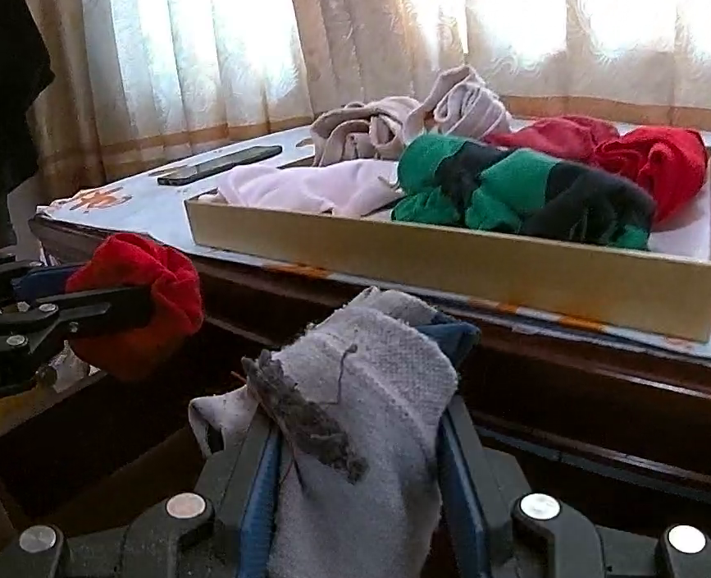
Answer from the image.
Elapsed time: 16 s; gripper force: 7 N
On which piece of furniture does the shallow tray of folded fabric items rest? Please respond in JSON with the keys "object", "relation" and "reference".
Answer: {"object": "shallow tray", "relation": "on", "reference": "table"}
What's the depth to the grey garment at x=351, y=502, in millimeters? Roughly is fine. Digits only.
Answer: 91
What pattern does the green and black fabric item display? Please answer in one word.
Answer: Striped
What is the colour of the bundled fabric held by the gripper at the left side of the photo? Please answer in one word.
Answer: Red
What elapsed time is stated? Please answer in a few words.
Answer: 16 seconds
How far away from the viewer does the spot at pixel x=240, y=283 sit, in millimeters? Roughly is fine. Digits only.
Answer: 272
